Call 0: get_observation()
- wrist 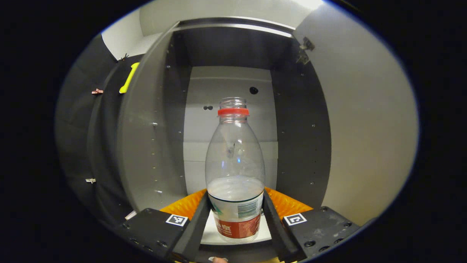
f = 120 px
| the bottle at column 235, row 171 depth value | 9.8 centimeters. |
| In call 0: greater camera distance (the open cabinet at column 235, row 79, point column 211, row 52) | The open cabinet at column 235, row 79. |
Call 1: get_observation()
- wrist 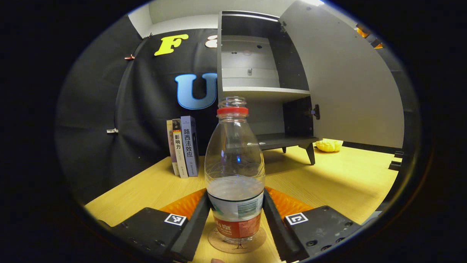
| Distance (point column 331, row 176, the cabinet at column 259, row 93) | 40.5 centimeters. |
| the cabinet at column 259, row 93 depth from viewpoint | 37.5 centimeters. |
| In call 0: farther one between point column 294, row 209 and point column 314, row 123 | Point column 314, row 123. |
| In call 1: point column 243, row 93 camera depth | 36.9 centimeters. |
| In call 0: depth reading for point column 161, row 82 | 22.0 centimeters. |
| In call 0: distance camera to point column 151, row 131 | 19.9 centimeters. |
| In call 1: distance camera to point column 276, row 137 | 47.8 centimeters. |
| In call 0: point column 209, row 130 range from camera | 39.7 centimeters. |
